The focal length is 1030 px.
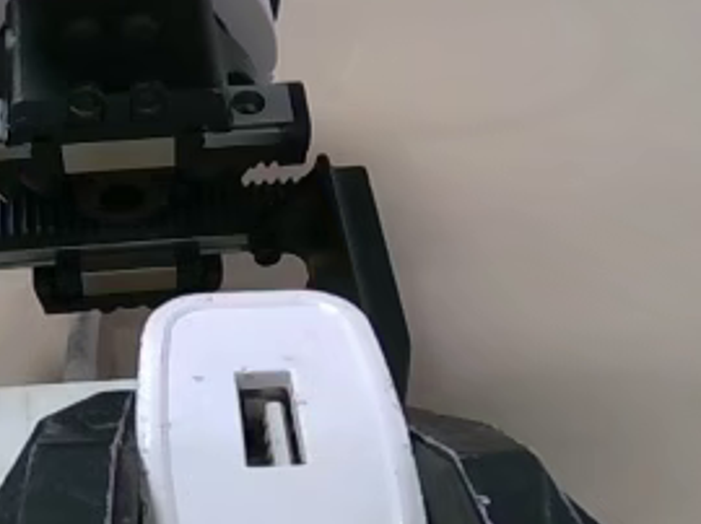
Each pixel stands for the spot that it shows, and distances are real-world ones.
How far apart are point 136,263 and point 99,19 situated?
0.140 ft

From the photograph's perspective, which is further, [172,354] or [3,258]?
[3,258]

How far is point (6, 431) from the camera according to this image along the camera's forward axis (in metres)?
0.139

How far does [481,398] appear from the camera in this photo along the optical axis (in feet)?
0.698

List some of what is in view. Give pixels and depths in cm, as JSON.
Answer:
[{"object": "white charger", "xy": [276, 460], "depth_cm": 8.2}]

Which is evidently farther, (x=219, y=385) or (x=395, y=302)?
(x=395, y=302)

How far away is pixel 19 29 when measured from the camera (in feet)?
0.530

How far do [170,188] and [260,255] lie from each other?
2.2cm

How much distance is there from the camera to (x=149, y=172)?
0.553ft

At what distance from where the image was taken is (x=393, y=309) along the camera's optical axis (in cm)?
16.6

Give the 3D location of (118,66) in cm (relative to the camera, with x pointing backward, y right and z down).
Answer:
(-16.3, -3.7, -3.1)

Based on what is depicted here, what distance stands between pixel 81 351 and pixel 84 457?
0.431ft

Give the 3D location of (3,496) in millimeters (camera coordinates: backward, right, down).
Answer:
(-72, -25, 17)

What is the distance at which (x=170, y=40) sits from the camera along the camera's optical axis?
166mm

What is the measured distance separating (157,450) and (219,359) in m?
0.012

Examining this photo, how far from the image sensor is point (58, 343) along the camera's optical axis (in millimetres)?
217

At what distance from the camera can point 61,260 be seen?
0.179m
